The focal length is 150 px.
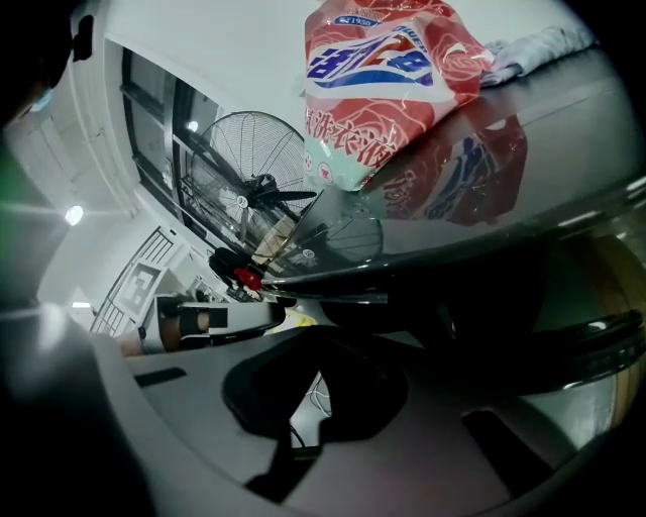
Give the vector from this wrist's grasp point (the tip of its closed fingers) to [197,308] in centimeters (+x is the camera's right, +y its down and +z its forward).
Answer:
(-10.7, -0.3, 0.5)

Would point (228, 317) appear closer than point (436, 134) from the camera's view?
No

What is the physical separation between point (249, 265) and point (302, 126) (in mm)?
2862

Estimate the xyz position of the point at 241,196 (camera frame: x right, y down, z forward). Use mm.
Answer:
(-381, -269, 643)

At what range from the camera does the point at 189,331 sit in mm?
100

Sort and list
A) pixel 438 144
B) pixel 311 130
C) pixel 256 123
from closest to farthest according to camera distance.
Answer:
pixel 438 144, pixel 311 130, pixel 256 123

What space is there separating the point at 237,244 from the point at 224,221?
0.707 metres

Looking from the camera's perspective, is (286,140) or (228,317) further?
(286,140)

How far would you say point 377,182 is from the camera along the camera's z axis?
113 mm

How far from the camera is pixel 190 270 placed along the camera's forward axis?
135.93 inches

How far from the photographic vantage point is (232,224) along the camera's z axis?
212.1 centimetres

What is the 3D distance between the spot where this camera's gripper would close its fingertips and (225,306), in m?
0.085

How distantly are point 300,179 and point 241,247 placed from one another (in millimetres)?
2591

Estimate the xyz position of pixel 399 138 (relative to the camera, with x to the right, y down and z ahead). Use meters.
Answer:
(0.058, -0.088, 0.093)

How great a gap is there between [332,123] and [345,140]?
0.073ft

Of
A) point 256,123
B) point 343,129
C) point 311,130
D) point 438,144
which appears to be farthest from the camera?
point 256,123

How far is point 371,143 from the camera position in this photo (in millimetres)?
101

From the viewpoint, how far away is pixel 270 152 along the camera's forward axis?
57.3cm

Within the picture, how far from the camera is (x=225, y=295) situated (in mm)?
3533

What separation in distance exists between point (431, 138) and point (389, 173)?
44mm

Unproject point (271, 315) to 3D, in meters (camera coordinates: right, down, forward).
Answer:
(-0.048, 0.058, 0.132)

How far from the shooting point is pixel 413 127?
8.6cm

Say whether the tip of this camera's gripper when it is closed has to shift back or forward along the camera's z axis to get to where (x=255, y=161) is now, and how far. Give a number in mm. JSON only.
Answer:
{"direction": "forward", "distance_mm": 503}

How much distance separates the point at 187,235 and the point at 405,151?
14.686ft

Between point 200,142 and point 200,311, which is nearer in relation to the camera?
point 200,311

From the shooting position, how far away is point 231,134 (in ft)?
1.719

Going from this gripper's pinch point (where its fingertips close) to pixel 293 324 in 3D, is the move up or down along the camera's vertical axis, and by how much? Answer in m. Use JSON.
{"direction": "down", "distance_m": 0.258}
